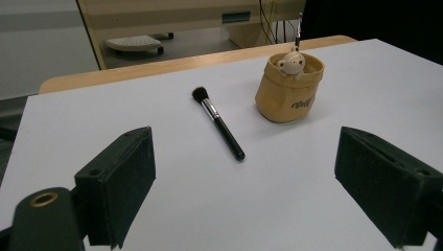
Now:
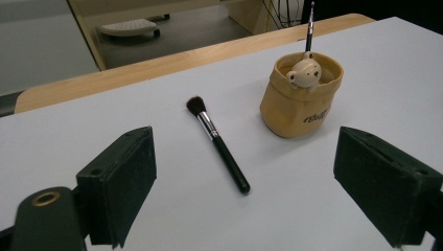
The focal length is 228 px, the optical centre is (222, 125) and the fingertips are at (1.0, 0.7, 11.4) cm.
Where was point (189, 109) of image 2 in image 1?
[194, 97]
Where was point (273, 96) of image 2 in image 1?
[266, 86]
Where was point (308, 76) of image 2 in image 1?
[294, 64]
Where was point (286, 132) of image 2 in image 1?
[277, 116]
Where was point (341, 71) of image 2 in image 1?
[322, 66]
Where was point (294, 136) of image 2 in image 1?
[283, 121]
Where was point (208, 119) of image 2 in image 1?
[210, 105]
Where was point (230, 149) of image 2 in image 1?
[229, 129]
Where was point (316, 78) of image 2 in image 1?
[300, 66]
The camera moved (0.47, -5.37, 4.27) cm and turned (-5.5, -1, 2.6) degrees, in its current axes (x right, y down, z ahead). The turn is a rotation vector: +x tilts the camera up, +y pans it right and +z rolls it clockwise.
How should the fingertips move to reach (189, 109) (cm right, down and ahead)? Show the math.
Same point in image 1: (194, 97)
Lens distortion: small
Corrected for the turn = (194, 97) rotated by (5.5, 1, -2.6) degrees = (196, 76)
Shift in y = 76 − 109 = -33 px
Pixels from centre = 76 − 125 = -49 px
Depth = (focal length × move down − pixels from centre × move ahead) / shift = (228 × (-5.37) − (-49) × 4.27) / (-33) = (-1224.36 − (-209.23)) / (-33) = -1015.13 / (-33) = 30.8 cm
Right of the camera = (x − centre x) × depth / focal length = (189 − 222) × 30.8 / 228 = -4.5 cm
Down from the camera = (y − centre y) × depth / focal length = (109 − 125) × 30.8 / 228 = -2.2 cm
From the fingertips = (right, down, depth) − fingertips = (-4.5, -2.2, 30.8) − (1.0, 0.7, 11.4) = (-5.5, -2.9, 19.4) cm
If I closed now, would that point be between the fingertips? no
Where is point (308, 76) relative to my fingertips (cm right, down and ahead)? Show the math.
Same point in image 1: (294, 64)
Lens distortion: small
Corrected for the turn = (294, 64) rotated by (5.5, 1, -2.6) degrees = (297, 36)
Shift in y = 36 − 76 = -40 px
Pixels from centre = 36 − 125 = -89 px
Depth = (focal length × move down − pixels from centre × move ahead) / shift = (228 × (-5.37) − (-89) × 4.27) / (-40) = (-1224.36 − (-380.03)) / (-40) = -844.33 / (-40) = 21.1 cm
Right of the camera = (x − centre x) × depth / focal length = (308 − 222) × 21.1 / 228 = 8.0 cm
Down from the camera = (y − centre y) × depth / focal length = (76 − 125) × 21.1 / 228 = -4.5 cm
From the fingertips = (right, down, depth) − fingertips = (8.0, -4.5, 21.1) − (1.0, 0.7, 11.4) = (7.0, -5.2, 9.7) cm
If I closed now, would that point be between the fingertips? no
